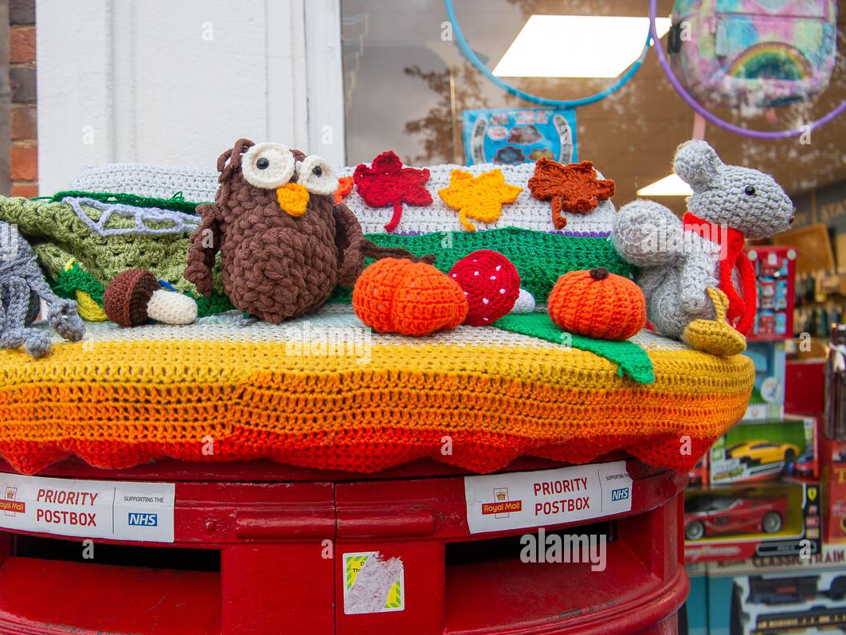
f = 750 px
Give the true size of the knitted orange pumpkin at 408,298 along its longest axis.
About 11.3 centimetres
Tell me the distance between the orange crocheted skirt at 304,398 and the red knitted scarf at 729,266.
About 58.9 centimetres
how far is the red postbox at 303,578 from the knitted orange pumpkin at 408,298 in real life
About 29.0 centimetres
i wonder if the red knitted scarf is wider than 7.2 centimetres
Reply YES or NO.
NO
